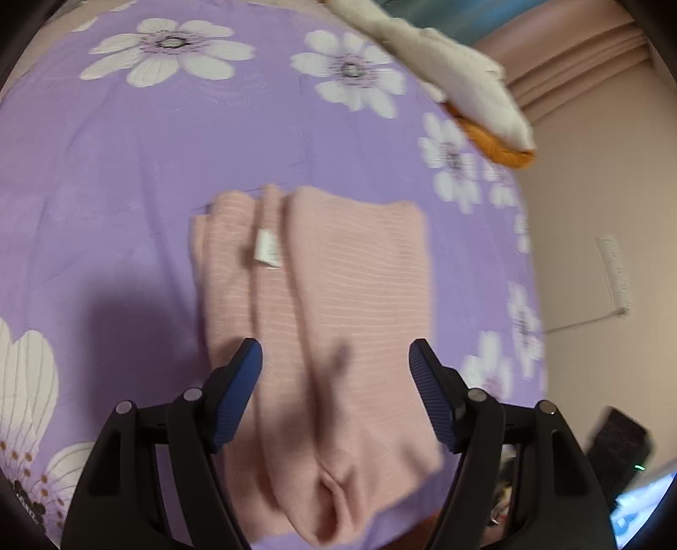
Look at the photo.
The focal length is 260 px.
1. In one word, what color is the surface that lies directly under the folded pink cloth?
Purple
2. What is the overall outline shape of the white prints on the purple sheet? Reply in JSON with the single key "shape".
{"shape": "flower"}
3. Find the distance between the white label at x=267, y=249 and the camera. Answer in a sentence.
Relative to the camera, the white label at x=267, y=249 sits at a depth of 15.4 cm.
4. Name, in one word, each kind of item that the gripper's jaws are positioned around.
Cloth
